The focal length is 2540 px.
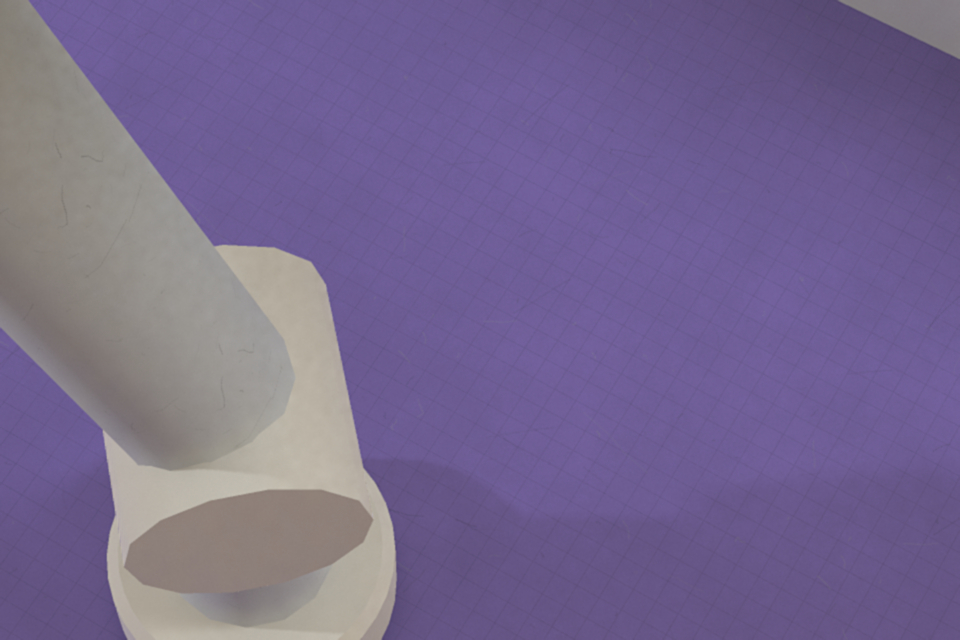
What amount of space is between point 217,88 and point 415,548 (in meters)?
0.201

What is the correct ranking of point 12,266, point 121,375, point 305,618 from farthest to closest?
point 305,618 > point 121,375 > point 12,266

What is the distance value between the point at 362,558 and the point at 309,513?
4.61 inches

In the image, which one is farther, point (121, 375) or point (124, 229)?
point (121, 375)

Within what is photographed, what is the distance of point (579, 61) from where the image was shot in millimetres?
967

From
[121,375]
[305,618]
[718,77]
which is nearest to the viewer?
[121,375]

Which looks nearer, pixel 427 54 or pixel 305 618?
pixel 305 618

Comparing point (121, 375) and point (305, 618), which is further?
point (305, 618)

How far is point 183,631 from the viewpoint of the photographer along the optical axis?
2.703 ft

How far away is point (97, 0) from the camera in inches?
38.45

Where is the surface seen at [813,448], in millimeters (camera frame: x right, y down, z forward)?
(117, 45, 895)

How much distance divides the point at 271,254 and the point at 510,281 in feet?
0.641

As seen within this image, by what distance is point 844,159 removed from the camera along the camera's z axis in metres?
0.948

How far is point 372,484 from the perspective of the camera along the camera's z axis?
0.851 m

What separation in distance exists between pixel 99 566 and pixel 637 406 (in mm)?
196

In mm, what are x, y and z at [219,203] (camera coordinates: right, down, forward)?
(-96, -43, 937)

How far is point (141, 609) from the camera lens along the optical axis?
2.713 ft

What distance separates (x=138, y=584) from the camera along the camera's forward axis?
0.831m

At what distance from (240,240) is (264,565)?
0.684 ft

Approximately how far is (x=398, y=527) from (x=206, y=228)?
138 millimetres

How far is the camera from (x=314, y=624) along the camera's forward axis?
82.5 cm

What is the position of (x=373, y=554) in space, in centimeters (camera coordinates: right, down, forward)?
(-3.5, 7.7, 83.7)

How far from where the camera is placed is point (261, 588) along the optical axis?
0.797m
